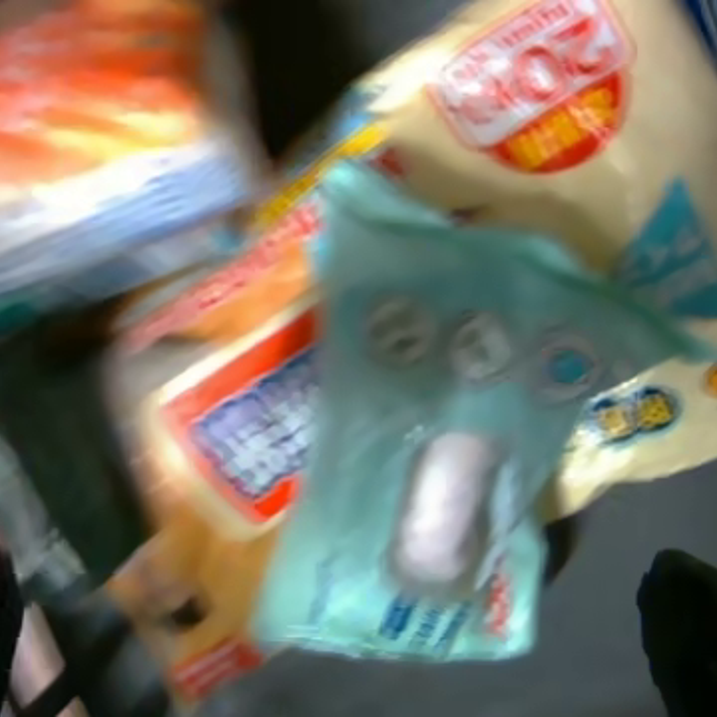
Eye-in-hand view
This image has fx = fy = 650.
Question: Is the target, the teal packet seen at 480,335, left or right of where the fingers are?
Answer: right

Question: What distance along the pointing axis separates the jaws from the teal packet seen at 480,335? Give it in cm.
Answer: 4.8 cm

